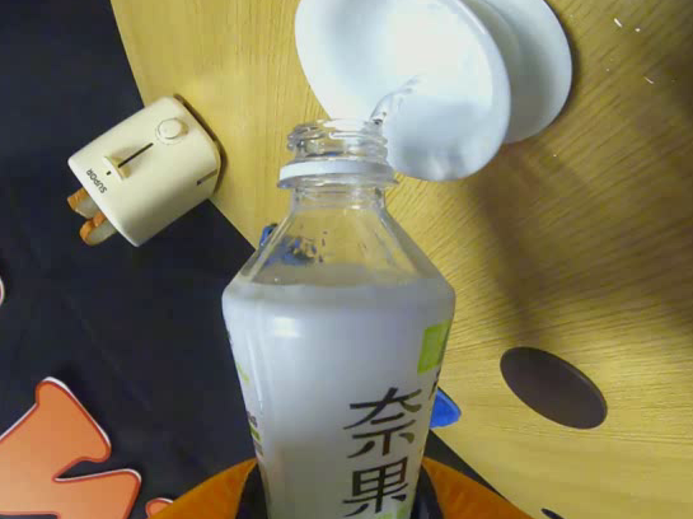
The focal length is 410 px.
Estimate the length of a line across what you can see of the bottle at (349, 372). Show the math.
True size ≈ 4.7 cm
Opposite edges: (242, 392), (444, 356)
Size in pixels = √((444 - 242)² + (392 - 356)²) = 205 px
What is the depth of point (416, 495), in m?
0.11
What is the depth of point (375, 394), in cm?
8.4
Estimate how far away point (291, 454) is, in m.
0.09
